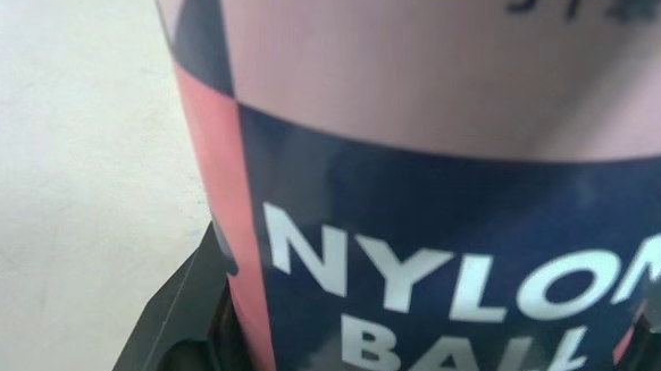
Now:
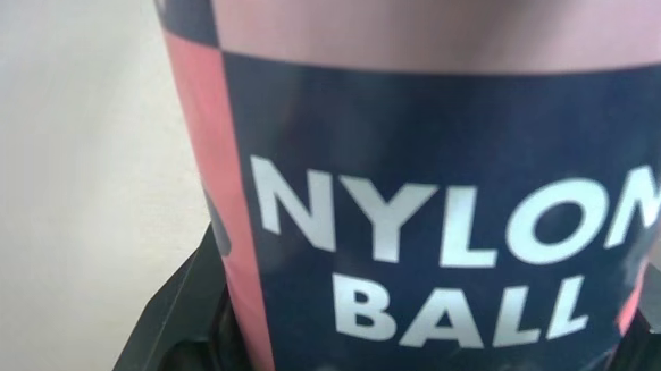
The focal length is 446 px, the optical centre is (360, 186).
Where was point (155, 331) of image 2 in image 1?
on the gripper
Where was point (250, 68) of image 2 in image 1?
moved
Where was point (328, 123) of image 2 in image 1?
moved
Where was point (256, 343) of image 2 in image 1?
on the gripper
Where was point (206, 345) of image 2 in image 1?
on the gripper
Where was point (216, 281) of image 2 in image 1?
on the gripper
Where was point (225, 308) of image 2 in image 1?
on the gripper
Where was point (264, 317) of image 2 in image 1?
on the gripper
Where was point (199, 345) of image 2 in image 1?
on the gripper
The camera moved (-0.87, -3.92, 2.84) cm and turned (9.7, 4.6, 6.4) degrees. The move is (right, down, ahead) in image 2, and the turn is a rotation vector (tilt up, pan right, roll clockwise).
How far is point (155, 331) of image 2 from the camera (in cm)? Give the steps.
Match in image 1: it moves with the camera, so can't triangulate
Estimated depth ≈ 5.8 cm
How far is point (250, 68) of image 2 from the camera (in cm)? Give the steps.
Match in image 1: it moved, so can't triangulate
Estimated depth ≈ 4.5 cm
